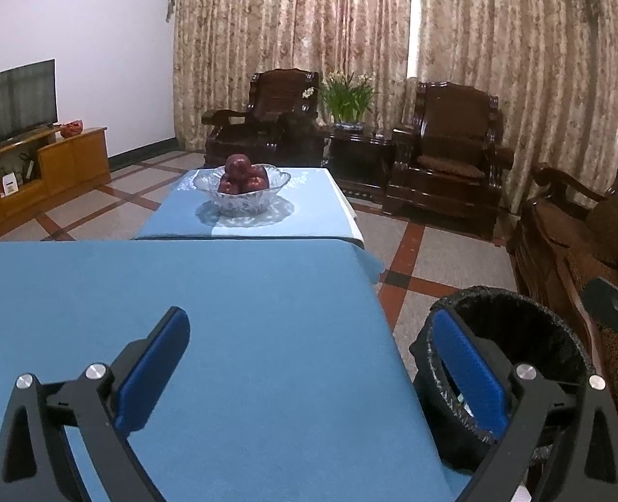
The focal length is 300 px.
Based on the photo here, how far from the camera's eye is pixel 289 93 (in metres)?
2.566

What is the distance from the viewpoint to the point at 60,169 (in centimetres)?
202.5

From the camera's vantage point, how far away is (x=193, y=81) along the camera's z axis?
3.154 meters

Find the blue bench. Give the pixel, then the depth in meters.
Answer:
(213, 323), 0.452 meters

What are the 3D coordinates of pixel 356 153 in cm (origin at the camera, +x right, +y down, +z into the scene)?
(38.4, -78.5, 229.5)

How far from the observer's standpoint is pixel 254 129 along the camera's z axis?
2603 mm

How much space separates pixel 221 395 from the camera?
342 mm

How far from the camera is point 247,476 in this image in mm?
251

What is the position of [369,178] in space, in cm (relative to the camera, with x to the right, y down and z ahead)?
(46.9, -55.6, 222.2)

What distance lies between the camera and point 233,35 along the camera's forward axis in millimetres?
2654

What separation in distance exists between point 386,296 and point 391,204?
36.12 inches

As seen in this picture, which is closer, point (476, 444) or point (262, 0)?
point (476, 444)

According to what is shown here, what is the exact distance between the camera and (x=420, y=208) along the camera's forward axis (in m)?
1.968

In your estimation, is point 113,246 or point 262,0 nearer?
point 113,246

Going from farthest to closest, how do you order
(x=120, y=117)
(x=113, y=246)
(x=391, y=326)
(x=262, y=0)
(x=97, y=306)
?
(x=120, y=117), (x=262, y=0), (x=391, y=326), (x=113, y=246), (x=97, y=306)

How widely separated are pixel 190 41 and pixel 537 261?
416.9 cm

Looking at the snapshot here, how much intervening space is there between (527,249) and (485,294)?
1.147 meters

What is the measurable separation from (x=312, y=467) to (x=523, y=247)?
5.199 feet
